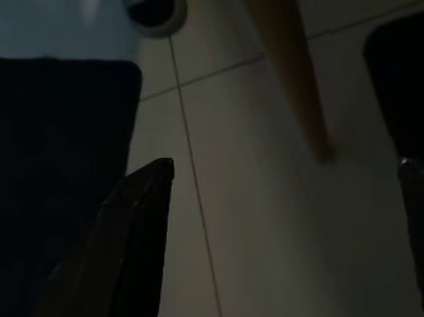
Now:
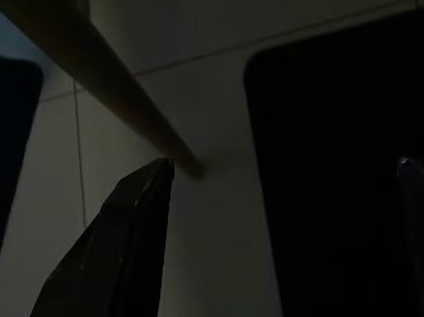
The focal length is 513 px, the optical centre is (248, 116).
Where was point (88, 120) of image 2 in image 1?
[197, 113]
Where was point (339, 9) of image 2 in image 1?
out of view
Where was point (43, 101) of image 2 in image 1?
[146, 98]
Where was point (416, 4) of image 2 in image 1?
out of view
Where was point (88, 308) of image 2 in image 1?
on the gripper
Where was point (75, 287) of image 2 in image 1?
on the gripper
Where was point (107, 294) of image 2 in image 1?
on the gripper
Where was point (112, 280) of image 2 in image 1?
on the gripper
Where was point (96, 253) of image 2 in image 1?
on the gripper
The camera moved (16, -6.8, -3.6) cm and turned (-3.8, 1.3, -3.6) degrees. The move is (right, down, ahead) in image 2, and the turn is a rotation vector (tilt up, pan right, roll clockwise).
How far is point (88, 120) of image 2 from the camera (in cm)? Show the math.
In image 1: (197, 113)
Lens distortion: small
Without the rotation = (197, 113) rotated by (3.8, -1.3, 3.6) degrees = (186, 75)
Parallax in x = 186 - 88 = 98 px
Pixels from centre = 186 - 248 = -62 px
Depth = (focal length * move right - pixels from centre * move ahead) / parallax = (513 * 16 - (-62) * (-3.6)) / 98 = (8208 - 223.2) / 98 = 7984.8 / 98 = 81.5 cm
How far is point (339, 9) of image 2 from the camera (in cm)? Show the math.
In image 1: out of view, so can't triangulate
Estimated depth ≈ 72.5 cm
